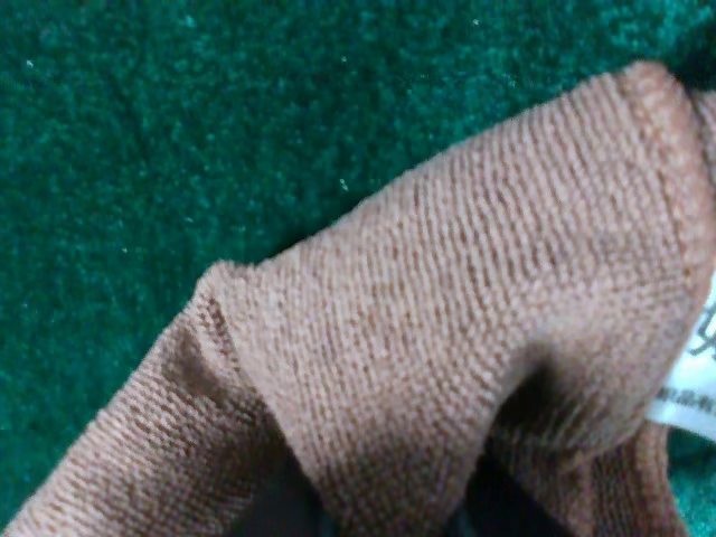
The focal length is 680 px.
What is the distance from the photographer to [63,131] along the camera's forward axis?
5.29 inches

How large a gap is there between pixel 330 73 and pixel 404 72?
0.013m

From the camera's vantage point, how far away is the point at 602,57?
0.117 m

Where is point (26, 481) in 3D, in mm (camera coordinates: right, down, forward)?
(-81, 52, 168)

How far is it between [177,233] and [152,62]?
3.3cm

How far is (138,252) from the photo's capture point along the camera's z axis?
141 mm

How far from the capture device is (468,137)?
12.5 centimetres

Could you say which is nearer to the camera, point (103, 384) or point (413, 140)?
point (413, 140)

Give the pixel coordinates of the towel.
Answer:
[448,336]

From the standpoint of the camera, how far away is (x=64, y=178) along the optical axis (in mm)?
138

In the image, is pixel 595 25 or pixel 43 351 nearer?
pixel 595 25

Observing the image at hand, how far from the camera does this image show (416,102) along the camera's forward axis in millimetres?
124

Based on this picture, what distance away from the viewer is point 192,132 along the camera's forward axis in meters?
0.131

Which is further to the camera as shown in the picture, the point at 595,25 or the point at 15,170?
the point at 15,170

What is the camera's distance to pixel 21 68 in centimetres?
13.1

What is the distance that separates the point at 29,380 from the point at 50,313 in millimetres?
19

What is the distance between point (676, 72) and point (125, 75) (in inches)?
3.87

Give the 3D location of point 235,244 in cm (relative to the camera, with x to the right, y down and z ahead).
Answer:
(-2.5, -0.5, 13.8)
